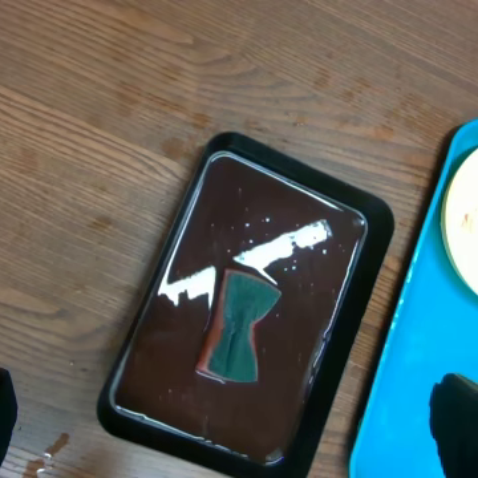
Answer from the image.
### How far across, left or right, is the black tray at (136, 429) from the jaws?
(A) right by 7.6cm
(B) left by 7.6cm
B

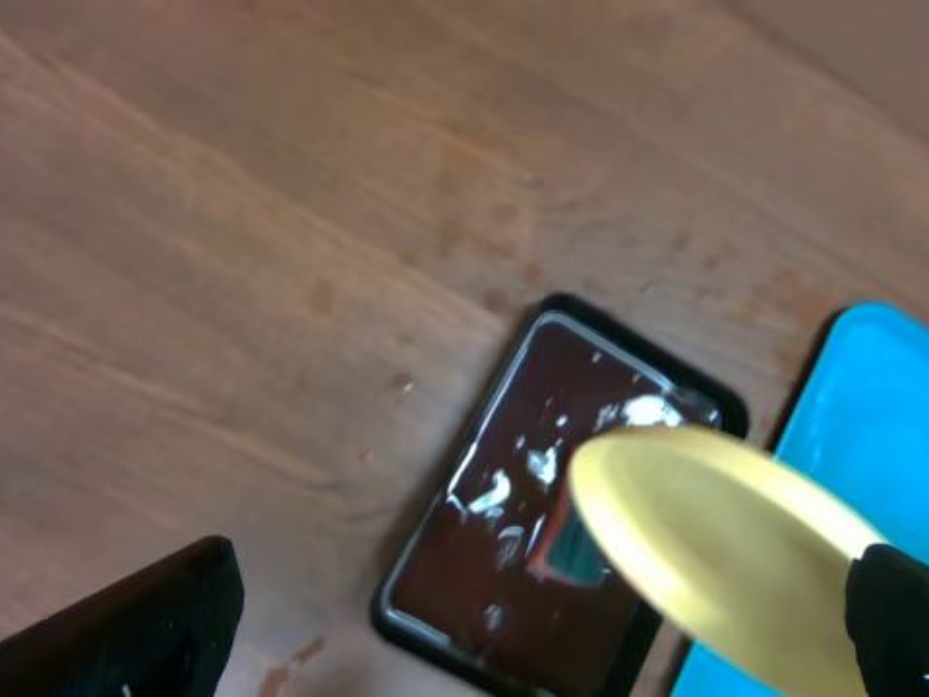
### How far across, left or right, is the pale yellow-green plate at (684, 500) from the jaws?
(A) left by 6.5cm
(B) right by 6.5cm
B

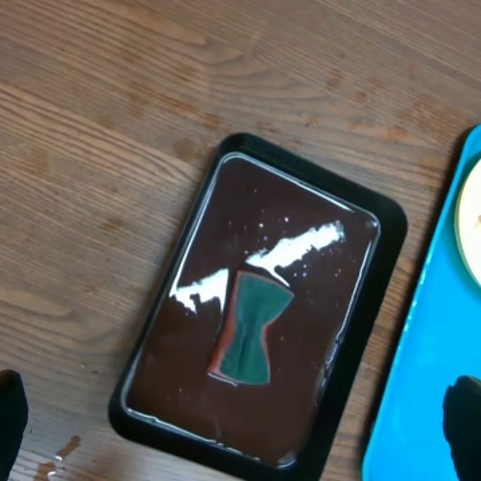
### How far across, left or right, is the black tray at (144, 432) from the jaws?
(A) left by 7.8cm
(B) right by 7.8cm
A

